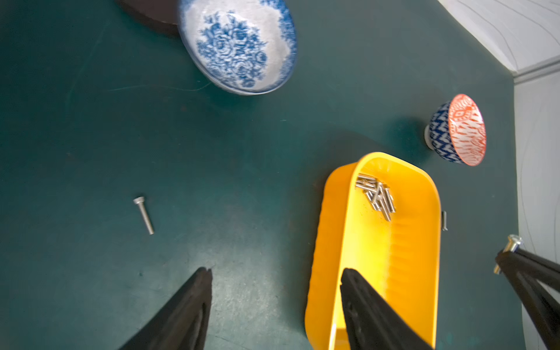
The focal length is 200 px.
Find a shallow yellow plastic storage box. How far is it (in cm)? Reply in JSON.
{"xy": [391, 250], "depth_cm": 29.9}
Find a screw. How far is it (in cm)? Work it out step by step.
Location: (138, 201)
Opposite edges: (138, 197), (150, 234)
Size in pixels = √((150 - 138)² + (234 - 197)²) = 39 px
Physical size ≈ 3.5 cm
Depth = focal length · physical size / size in pixels = 200 · 3.5 / 39 = 17.9 cm
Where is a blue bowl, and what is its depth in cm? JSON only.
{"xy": [238, 35], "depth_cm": 22.3}
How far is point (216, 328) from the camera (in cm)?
20.1
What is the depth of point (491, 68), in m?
0.499
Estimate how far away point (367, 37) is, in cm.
32.8
